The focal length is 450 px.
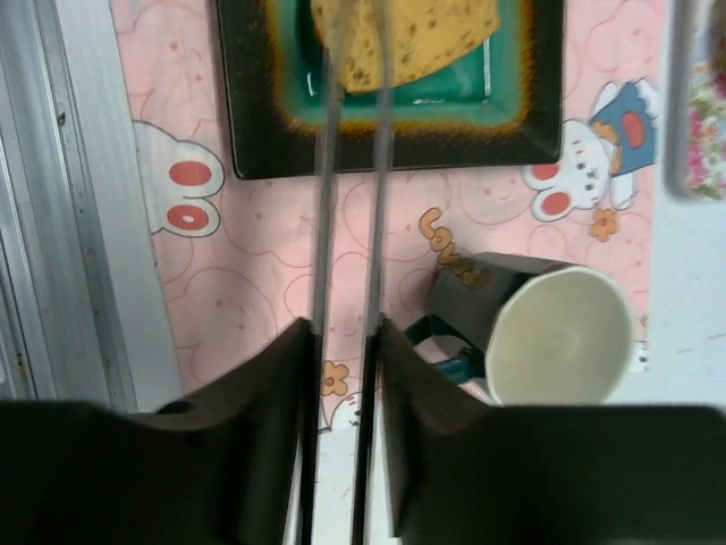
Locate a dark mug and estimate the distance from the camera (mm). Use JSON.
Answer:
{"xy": [543, 328], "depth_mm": 226}

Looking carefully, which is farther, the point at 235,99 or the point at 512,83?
the point at 512,83

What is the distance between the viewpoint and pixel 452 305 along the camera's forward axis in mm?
256

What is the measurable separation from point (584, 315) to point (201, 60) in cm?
25.2

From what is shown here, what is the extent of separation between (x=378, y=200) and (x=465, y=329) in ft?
0.336

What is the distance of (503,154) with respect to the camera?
280 mm

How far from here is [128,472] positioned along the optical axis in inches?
1.59

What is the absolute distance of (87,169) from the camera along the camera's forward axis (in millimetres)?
249

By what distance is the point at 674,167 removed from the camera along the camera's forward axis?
0.341 m

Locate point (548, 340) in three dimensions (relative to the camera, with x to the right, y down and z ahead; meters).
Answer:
(0.096, 0.031, 0.229)

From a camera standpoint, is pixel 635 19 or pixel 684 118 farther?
pixel 684 118

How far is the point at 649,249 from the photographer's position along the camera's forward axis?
0.351 meters

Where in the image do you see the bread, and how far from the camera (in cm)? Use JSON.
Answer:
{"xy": [419, 34], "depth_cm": 24.6}

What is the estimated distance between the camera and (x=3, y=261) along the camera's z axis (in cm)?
24.8

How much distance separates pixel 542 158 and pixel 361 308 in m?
0.153

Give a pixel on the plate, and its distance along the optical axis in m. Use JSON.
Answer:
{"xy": [397, 159], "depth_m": 0.266}

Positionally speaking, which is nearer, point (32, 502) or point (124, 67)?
point (32, 502)

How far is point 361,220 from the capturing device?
28.8cm

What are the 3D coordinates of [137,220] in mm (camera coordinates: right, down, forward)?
(-133, -34, 259)

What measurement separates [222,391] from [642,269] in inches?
14.52
